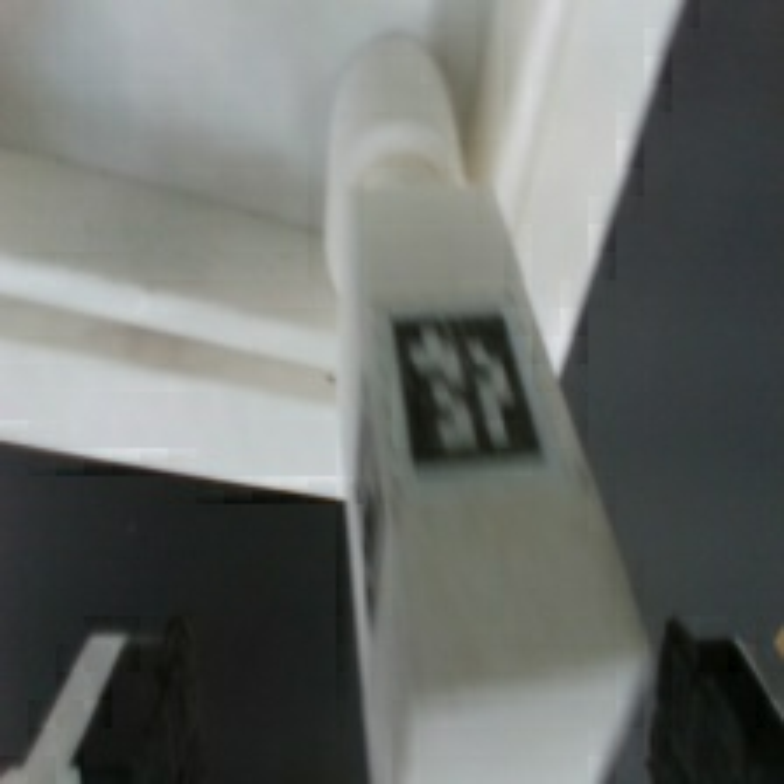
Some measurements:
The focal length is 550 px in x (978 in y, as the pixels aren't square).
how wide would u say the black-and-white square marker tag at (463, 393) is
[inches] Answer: 0.8 in wide.
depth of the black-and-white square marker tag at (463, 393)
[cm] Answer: I'd say 8.6 cm.
